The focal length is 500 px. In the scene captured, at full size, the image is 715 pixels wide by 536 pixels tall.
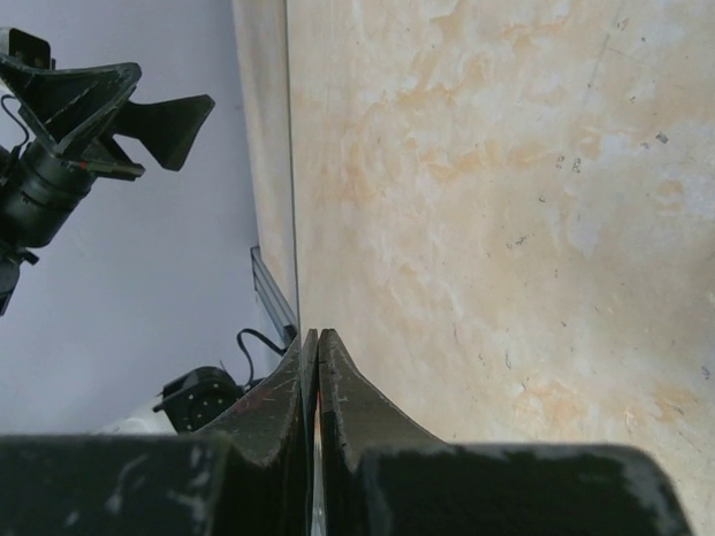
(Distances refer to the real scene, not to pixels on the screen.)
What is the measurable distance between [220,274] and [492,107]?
63.5 cm

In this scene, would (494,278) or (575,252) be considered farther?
(494,278)

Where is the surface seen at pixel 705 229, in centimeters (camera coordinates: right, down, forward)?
(8.4, -0.9, 12.3)

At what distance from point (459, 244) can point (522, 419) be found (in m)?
0.078

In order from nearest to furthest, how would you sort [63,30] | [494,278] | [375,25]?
[494,278] → [375,25] → [63,30]

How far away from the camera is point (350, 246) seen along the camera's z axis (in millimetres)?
358

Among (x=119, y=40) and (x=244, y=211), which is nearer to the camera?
(x=119, y=40)

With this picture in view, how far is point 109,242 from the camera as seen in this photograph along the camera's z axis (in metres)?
0.676

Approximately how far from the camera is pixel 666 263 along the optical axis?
134 millimetres

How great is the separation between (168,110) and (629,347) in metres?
0.413

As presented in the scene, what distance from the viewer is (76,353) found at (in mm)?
719

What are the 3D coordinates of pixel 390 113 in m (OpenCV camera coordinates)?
(0.017, -0.081, 0.261)

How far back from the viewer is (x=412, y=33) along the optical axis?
0.742ft

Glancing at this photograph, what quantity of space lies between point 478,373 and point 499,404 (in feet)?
0.056

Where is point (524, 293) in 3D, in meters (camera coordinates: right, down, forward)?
(0.062, 0.010, 0.190)

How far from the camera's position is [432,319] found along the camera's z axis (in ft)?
0.866

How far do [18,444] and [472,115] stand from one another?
0.194 meters

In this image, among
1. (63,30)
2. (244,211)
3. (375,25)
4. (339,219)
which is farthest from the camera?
(244,211)

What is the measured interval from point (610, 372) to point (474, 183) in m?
0.088

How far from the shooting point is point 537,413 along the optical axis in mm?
197

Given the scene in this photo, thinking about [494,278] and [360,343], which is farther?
[360,343]

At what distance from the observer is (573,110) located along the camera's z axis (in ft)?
0.500

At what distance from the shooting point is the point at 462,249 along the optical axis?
8.84 inches
